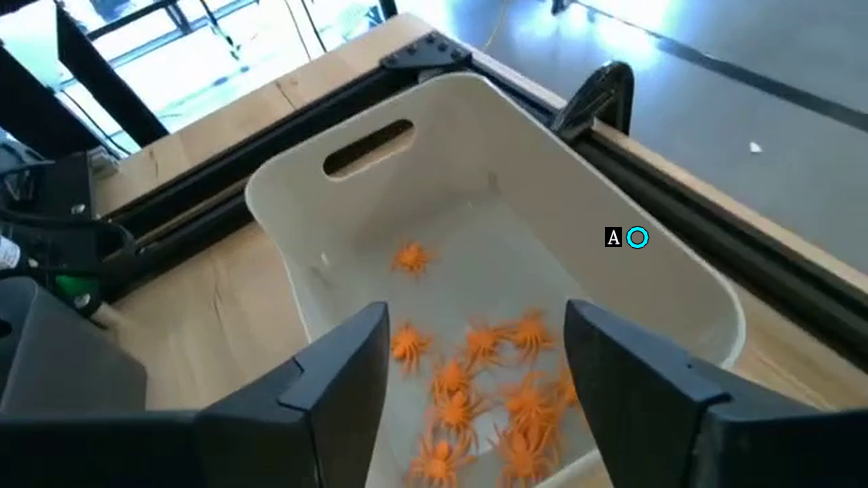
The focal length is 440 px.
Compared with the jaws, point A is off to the right.
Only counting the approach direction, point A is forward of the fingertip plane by 6.5 centimeters.
